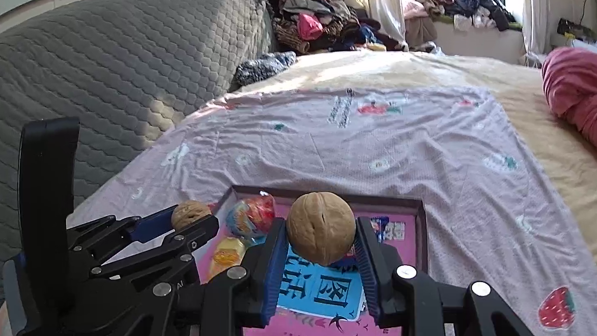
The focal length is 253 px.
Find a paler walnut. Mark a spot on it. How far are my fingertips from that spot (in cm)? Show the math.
Where the fingertips would meet: at (324, 229), depth ≈ 12.9 cm
Paler walnut: at (321, 228), depth ≈ 10.6 cm
Ahead = object depth − fingertip depth = 10.6 − 12.9 = -2.3 cm
Right of the fingertips ≈ -0.2 cm
Down from the fingertips ≈ -0.7 cm
Straight-line distance = √(ahead² + right² + down²) = √((-2.3)² + (-0.2)² + (-0.7)²) = 2.4 cm
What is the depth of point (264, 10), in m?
1.404
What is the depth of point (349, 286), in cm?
26.4
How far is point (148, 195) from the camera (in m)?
0.442
